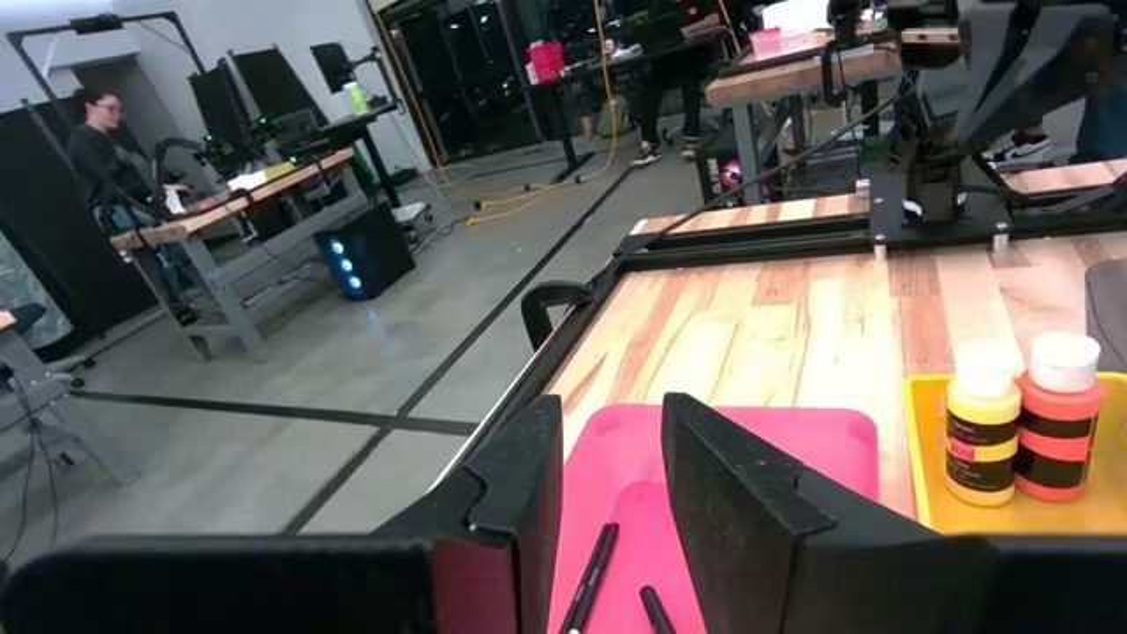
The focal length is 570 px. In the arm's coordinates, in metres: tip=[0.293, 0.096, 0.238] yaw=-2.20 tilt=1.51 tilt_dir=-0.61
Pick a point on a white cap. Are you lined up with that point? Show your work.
White cap: pixel (1062, 351)
Spot straight below the gripper: below the picture
Gap right in the picture ≈ 0.214 m
Gap up in the picture ≈ 0.166 m
Picture right, in the arm's axes = (cos(yaw), sin(yaw)) = (cos(-2.20), sin(-2.20)) = (-0.589, -0.808)
Picture up, in the arm's axes = (-sin(yaw), cos(yaw)) = (0.808, -0.589)
Move = gap right · picture right + gap up · picture up = 0.214 · (-0.589, -0.808) + 0.166 · (0.808, -0.589) = (0.008, -0.271) m
Target = tip + move = (0.293, 0.096) + (0.008, -0.271) = (0.301, -0.175) m
Length of the move = √(0.008² + (-0.271)²) = 0.271 m
Lined up (within 0.02 m)? 0.271 ≥ 0.02, so no
